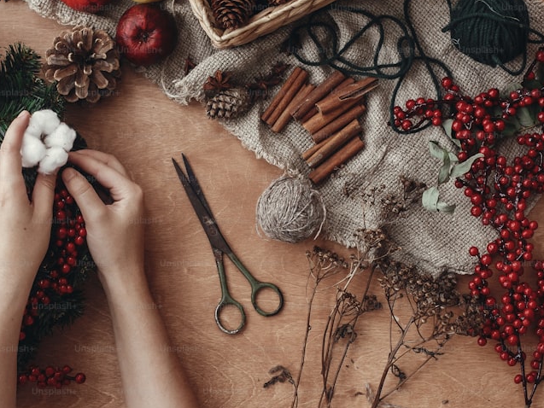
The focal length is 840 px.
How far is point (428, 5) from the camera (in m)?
0.881
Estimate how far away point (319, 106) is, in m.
0.863
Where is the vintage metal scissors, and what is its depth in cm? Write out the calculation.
Location: (220, 253)
Endpoints: (172, 159), (260, 314)
Span in pixels = √((260 - 172)² + (314 - 159)²) = 178 px
Real span ≈ 18.6 cm
Distance from the camera = focal length × real span / span in pixels = 840 × 18.6 / 178 = 87.8 cm
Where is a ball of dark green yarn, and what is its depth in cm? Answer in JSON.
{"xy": [490, 25], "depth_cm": 83.9}
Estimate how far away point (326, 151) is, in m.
0.868
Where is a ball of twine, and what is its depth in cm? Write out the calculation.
Location: (290, 210)
Endpoints: (256, 211), (325, 209)
Span in pixels = √((325 - 256)² + (211 - 209)²) = 69 px
Real span ≈ 6.8 cm
Distance from the camera = focal length × real span / span in pixels = 840 × 6.8 / 69 = 82.8 cm
